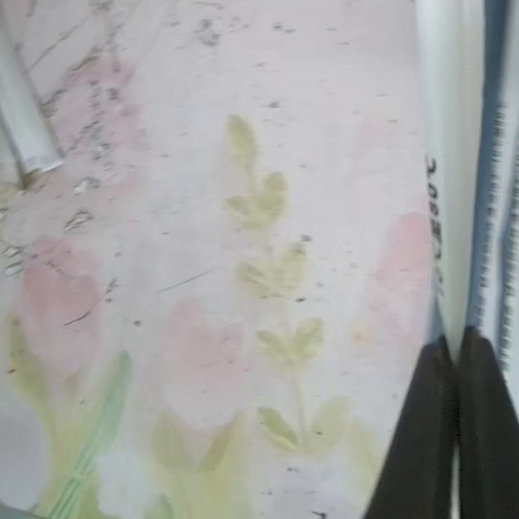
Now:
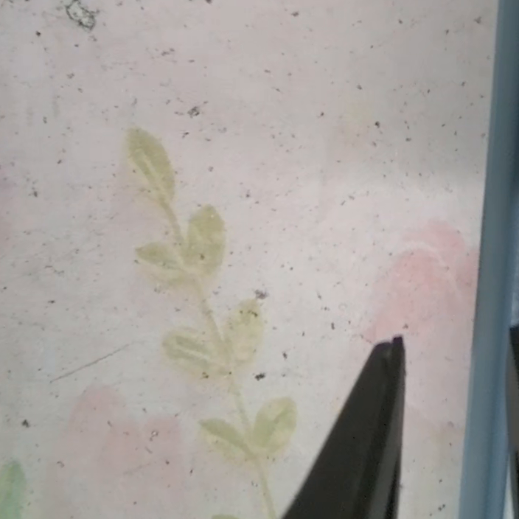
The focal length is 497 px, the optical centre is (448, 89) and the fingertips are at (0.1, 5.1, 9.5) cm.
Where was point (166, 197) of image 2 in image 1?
[250, 163]
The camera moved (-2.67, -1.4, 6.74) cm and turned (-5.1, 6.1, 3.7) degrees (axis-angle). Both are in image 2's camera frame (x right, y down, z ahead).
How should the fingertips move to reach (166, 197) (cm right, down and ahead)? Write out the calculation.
Same point in image 1: (250, 163)
Lens distortion: small
Without the rotation = (250, 163) rotated by (5.1, -6.1, -3.7) degrees = (192, 136)
Shift in y = 136 - 197 = -61 px
Pixels from centre = 136 - 89 = 47 px
Depth = (focal length × move down - pixels from centre × move ahead) / shift = (497 × (-1.4) - 47 × 6.74) / (-61) = (-695.8 - 316.78) / (-61) = -1012.58 / (-61) = 16.6 cm
Right of the camera ≈ -9.4 cm
Down from the camera ≈ 3.4 cm
From the fingertips = (right, down, depth) - fingertips = (-9.4, 3.4, 16.6) - (0.1, 5.1, 9.5) = (-9.5, -1.7, 7.1) cm
Between the fingers? no
